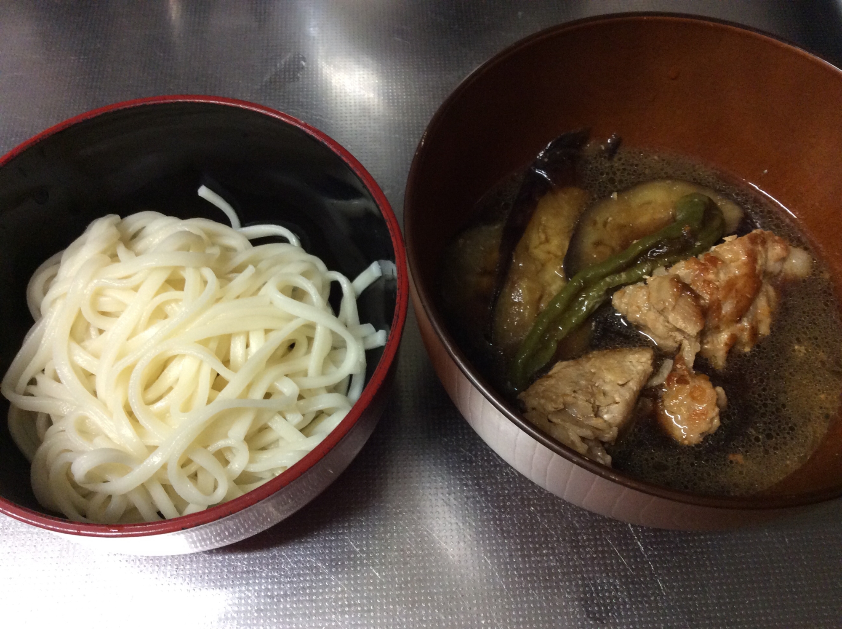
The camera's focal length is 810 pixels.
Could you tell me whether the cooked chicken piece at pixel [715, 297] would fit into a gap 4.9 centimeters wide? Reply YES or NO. YES
